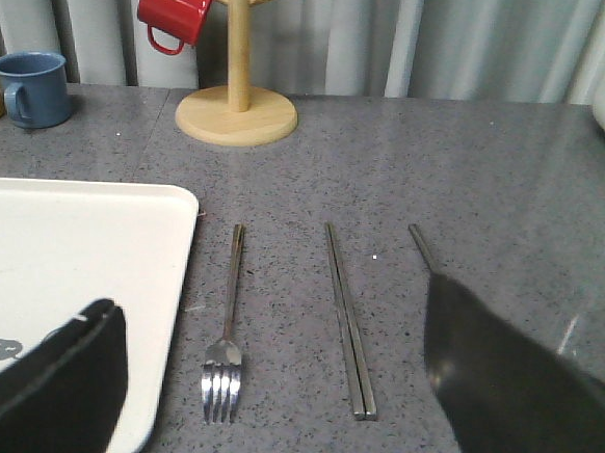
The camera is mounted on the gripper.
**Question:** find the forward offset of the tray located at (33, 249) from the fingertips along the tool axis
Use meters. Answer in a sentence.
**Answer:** For the fingertips to be even with the tray located at (33, 249), the arm must advance 0.272 m.

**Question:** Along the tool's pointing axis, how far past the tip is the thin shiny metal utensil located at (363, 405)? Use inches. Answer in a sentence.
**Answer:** The thin shiny metal utensil located at (363, 405) lies ahead of the gripper tips, along the gripper axis, by 5.9 in.

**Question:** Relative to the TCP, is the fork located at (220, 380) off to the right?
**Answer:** no

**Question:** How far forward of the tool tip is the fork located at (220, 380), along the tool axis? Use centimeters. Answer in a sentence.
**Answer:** Counting only the direction the gripper points, the fork located at (220, 380) is ahead of the jaw tips by 16.3 cm.

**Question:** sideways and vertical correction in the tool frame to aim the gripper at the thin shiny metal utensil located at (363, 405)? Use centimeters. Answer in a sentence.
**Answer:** To line the gripper up with the thin shiny metal utensil located at (363, 405) in its own frame, it should move 5.3 cm to the right and 16.1 cm down.

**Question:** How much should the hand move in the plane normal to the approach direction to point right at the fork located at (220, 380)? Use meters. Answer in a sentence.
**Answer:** The alignment correction needed for the fork located at (220, 380) in the tool frame is 0.035 m to the left and 0.154 m down.

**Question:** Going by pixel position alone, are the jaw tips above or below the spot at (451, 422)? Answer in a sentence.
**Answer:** The jaw tips appear above the spot at (451, 422) in the image.

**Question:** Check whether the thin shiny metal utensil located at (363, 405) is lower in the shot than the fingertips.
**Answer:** Yes.

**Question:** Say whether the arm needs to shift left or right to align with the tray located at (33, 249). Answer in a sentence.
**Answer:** The lateral correction needed for the tray located at (33, 249) is to the left.

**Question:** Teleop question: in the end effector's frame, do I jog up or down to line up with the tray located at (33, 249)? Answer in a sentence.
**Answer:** In the gripper's own frame, the vertical direction toward the tray located at (33, 249) is down.

